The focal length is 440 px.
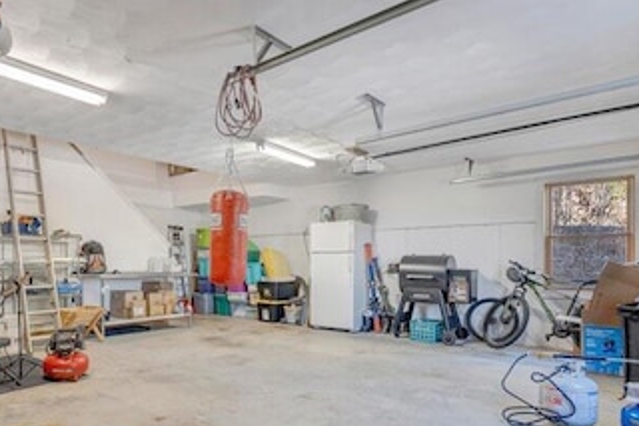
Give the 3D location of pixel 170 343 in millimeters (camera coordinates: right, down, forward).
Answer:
(-2168, 1876, 5856)

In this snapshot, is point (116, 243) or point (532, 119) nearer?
point (532, 119)

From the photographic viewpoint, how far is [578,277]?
6762 millimetres

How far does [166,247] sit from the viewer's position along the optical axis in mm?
8050

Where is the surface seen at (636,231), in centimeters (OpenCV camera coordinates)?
(360, 32, 652)

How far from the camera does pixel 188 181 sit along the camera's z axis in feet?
27.9

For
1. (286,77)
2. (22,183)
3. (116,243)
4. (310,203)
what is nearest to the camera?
(286,77)

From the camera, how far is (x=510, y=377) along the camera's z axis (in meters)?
4.88

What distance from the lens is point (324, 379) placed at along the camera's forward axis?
14.3ft

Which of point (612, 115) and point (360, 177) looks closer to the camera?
point (612, 115)

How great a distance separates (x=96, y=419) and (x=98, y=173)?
5.17 metres

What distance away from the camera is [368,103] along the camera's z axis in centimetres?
453

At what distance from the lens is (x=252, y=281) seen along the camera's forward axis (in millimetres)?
8470

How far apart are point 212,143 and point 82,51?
266 cm

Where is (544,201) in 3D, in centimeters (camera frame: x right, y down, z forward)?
(282, -6, 701)

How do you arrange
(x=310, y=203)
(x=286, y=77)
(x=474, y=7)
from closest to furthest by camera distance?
1. (x=474, y=7)
2. (x=286, y=77)
3. (x=310, y=203)

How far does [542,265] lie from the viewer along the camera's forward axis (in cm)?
691

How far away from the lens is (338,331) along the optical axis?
7.50m

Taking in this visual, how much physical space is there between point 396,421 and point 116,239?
5.66 metres

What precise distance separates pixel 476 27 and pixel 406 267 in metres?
4.41

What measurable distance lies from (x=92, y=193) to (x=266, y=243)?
3.69 m

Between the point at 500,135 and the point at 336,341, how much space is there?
3.32 meters

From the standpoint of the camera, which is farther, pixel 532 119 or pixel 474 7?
pixel 532 119
